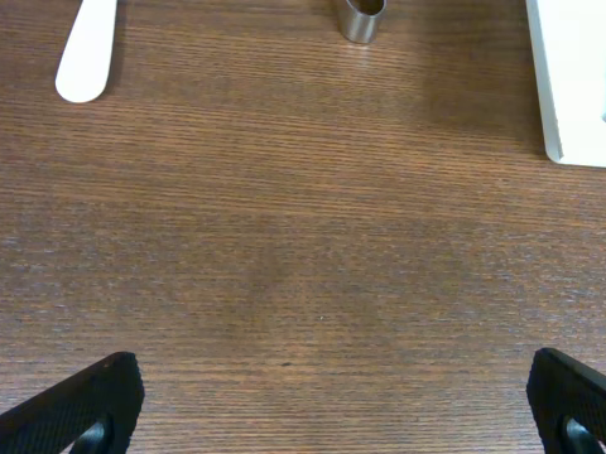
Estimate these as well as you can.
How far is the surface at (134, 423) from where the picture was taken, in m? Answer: 0.097 m.
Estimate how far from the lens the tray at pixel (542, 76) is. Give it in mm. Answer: 159 mm.
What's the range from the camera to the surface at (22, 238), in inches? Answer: 7.2 in.
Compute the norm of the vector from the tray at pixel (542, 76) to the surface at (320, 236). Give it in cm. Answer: 11.4 cm.
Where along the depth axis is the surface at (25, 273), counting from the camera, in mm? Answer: 178 mm.
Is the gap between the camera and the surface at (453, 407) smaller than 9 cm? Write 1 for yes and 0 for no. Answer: 0
